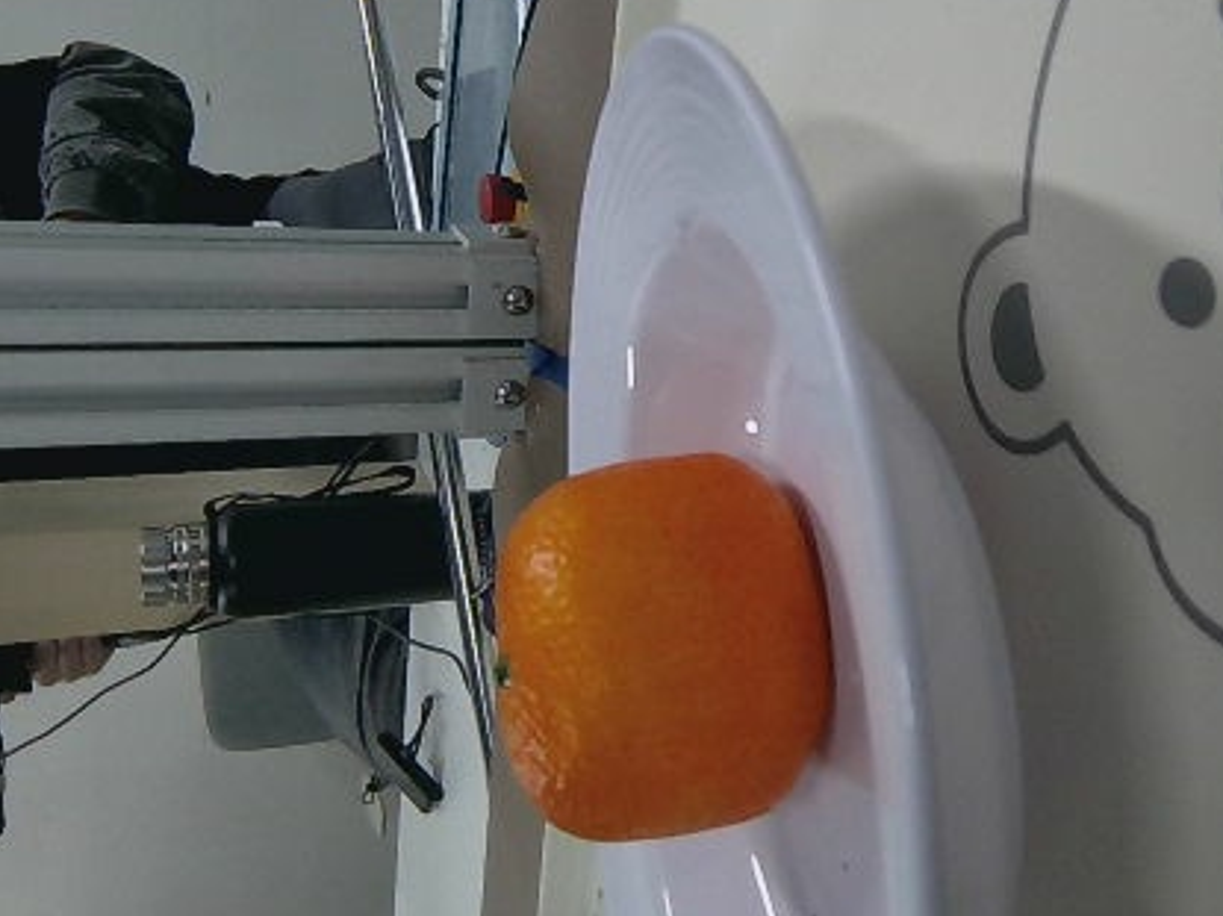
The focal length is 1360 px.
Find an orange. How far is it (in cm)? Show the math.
Pixel: (664, 649)
Edge pixels: (638, 460), (681, 832)
Size in the image = √((681 − 638)² + (832 − 460)²) = 374 px
Physical size ≈ 5.9 cm
Depth = focal length × physical size / size in the image = 1360 × 5.9 / 374 = 21.5 cm
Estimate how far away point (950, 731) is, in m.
0.162
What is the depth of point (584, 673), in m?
0.203
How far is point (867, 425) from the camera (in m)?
0.137
